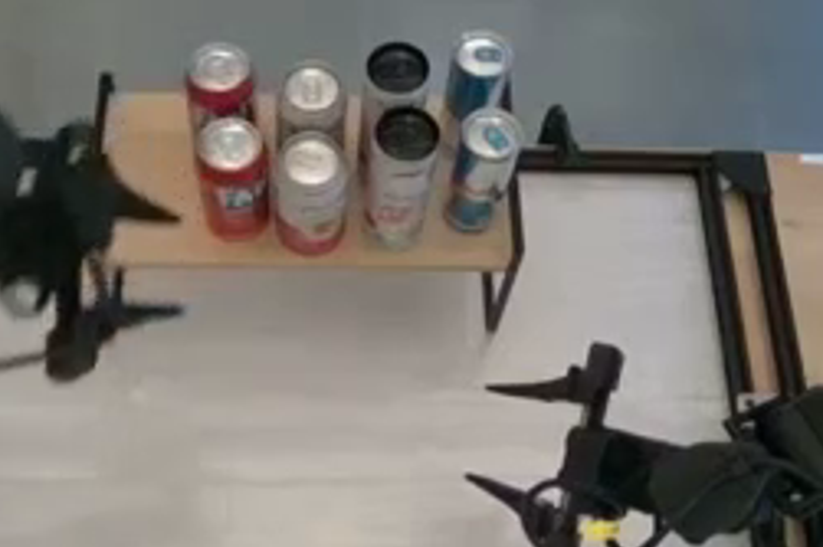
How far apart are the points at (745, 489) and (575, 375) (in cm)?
16.5
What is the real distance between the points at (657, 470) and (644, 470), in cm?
0.9
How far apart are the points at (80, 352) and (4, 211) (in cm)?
10.5
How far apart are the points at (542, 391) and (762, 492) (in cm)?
17.6
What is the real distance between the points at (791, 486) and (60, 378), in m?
0.517
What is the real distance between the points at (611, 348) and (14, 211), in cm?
44.6
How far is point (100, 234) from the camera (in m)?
0.659
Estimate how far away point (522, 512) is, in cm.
81.5
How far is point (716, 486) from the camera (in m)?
0.685
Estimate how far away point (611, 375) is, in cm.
79.3
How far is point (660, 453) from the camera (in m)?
0.770
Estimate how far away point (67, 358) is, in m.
0.680
